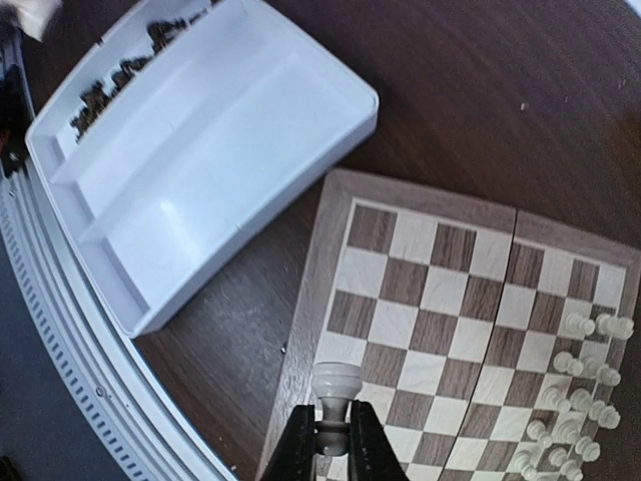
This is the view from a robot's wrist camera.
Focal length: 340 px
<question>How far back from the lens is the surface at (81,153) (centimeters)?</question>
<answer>27.1 centimeters.</answer>
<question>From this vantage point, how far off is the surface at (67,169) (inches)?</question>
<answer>10.6 inches.</answer>
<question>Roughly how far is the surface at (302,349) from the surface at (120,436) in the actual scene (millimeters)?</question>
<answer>238 millimeters.</answer>
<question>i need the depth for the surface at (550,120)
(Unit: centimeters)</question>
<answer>24.7 centimeters.</answer>
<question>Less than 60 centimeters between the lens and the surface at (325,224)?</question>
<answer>Yes.</answer>
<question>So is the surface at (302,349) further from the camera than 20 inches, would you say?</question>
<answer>No.</answer>
